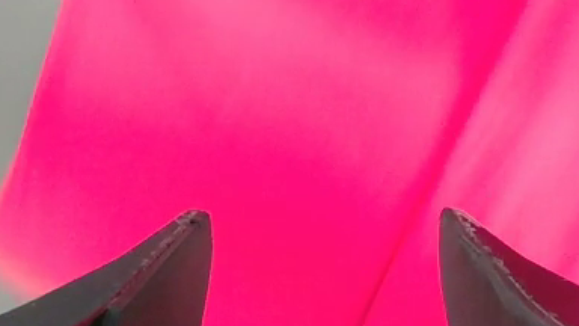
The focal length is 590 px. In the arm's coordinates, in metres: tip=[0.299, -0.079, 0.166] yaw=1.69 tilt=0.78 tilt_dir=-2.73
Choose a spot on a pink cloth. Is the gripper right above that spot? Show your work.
Pink cloth: at (356, 12)
Where the gripper would land: (408, 149)
Offset right in the image ≈ -0.025 m
Offset up in the image ≈ 0.066 m
Image right, in the arm's axes = (cos(yaw), sin(yaw)) = (cos(1.69), sin(1.69)) = (-0.119, 0.993)
Image up, in the arm's axes = (-sin(yaw), cos(yaw)) = (-0.993, -0.119)
Move = offset right * image right + offset up * image up = -0.025 * (-0.119, 0.993) + 0.066 * (-0.993, -0.119) = (-0.063, -0.033) m
Target = tip + move = (0.299, -0.079) + (-0.063, -0.033) = (0.236, -0.112) m
Length of the move = sqrt((-0.063)^2 + (-0.033)^2) = 0.071 m
Lined up (within 0.02 m)? 0.071 >= 0.02, so no
